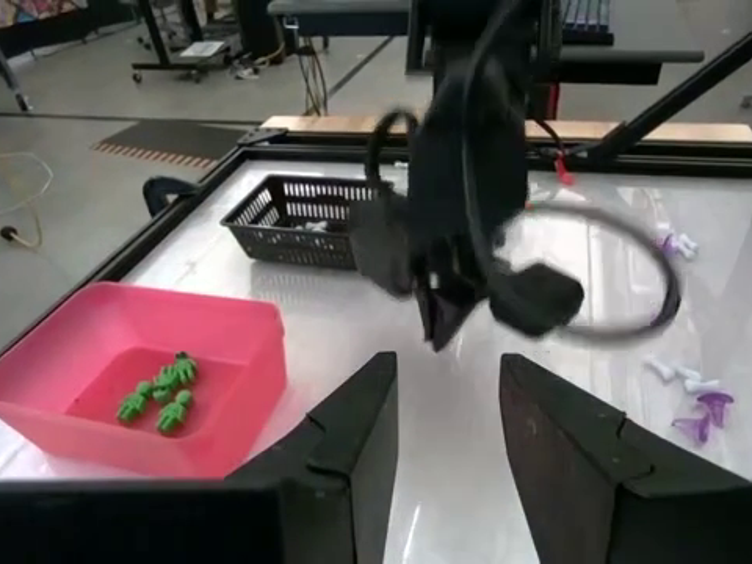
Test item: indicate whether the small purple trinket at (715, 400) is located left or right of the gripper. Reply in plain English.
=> Relative to the end effector, the small purple trinket at (715, 400) falls on the right.
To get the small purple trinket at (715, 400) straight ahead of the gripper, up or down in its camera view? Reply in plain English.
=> In this camera frame, the fingers aim at the small purple trinket at (715, 400) once they move down.
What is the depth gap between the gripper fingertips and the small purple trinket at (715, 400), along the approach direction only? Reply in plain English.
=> Depth-wise, along the approach, the small purple trinket at (715, 400) lies in front of the fingers by 21.8 centimeters.
